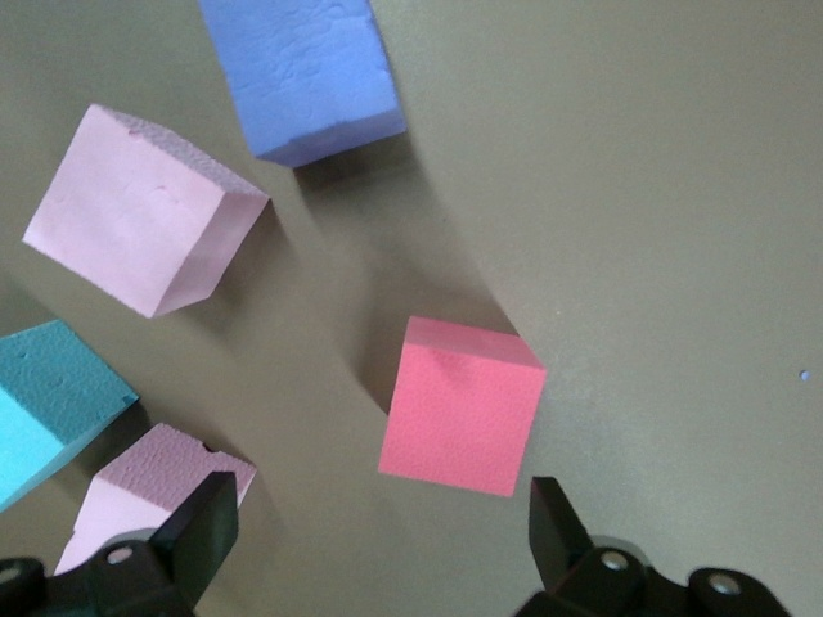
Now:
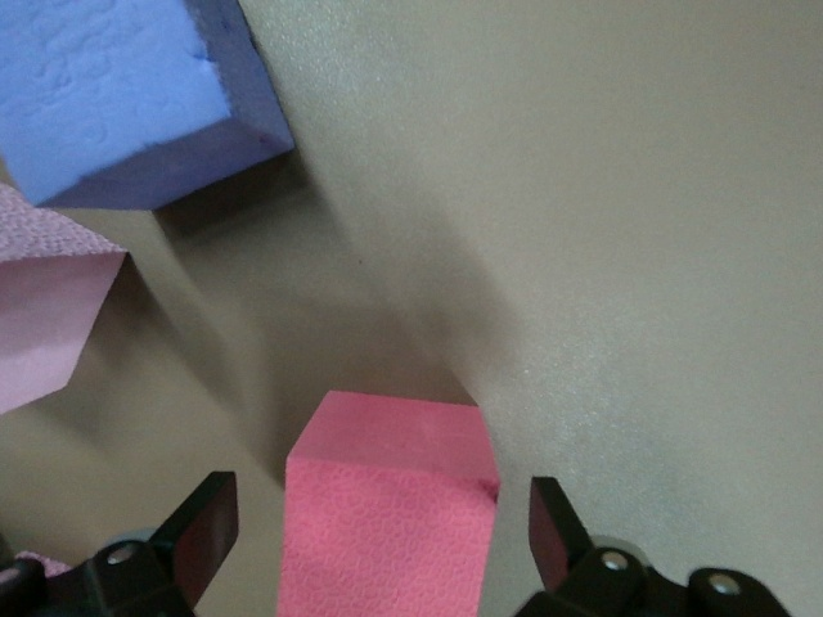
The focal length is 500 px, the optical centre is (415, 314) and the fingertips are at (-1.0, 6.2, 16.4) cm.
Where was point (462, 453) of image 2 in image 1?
[517, 355]
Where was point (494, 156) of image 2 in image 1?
[550, 149]
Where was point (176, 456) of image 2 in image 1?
[288, 357]
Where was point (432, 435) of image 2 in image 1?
[494, 345]
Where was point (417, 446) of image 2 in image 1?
[485, 349]
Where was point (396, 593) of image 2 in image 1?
[466, 445]
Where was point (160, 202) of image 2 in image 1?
[304, 162]
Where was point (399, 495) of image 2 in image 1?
[477, 375]
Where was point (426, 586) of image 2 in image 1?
[487, 442]
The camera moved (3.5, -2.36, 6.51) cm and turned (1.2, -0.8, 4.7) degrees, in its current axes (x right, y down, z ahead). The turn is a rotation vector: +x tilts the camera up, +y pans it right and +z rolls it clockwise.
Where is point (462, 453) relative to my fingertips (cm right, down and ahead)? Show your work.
Same point in image 1: (517, 355)
Lens distortion: small
Corrected for the turn = (517, 355) rotated by (-1.2, 0.8, -4.7) degrees = (528, 357)
Shift in y = 357 − 453 = -96 px
Pixels from centre = 357 − 314 = 43 px
Depth = (focal length × move down − pixels from centre × move ahead) ÷ shift = (500 × (-2.36) − 43 × 6.51) ÷ (-96) = (-1180 − 279.93) ÷ (-96) = -1459.93 ÷ (-96) = 15.2 cm
Right of the camera = (x − centre x) × depth ÷ focal length = (462 − 415) × 15.2 ÷ 500 = 1.4 cm
Down from the camera = (y − centre y) × depth ÷ focal length = (453 − 314) × 15.2 ÷ 500 = 4.2 cm
From the fingertips = (right, down, depth) − fingertips = (1.4, 4.2, 15.2) − (-1.0, 6.2, 16.4) = (2.4, -2.0, -1.2) cm
Between the fingers? no
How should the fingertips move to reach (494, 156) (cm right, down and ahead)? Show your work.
Same point in image 1: (550, 149)
Lens distortion: small
Corrected for the turn = (550, 149) rotated by (-1.2, 0.8, -4.7) degrees = (543, 149)
Shift in x = 543 − 494 = 49 px
Pixels from centre = 543 − 415 = 128 px
Depth = (focal length × move right − pixels from centre × move ahead) ÷ shift = (500 × 3.5 − 128 × 6.51) ÷ 49 = (1750 − 833.28) ÷ 49 = 916.72 ÷ 49 = 18.7 cm
Right of the camera = (x − centre x) × depth ÷ focal length = (494 − 415) × 18.7 ÷ 500 = 3.0 cm
Down from the camera = (y − centre y) × depth ÷ focal length = (156 − 314) × 18.7 ÷ 500 = -5.9 cm
From the fingertips = (right, down, depth) − fingertips = (3.0, -5.9, 18.7) − (-1.0, 6.2, 16.4) = (4.0, -12.1, 2.3) cm
Between the fingers? no
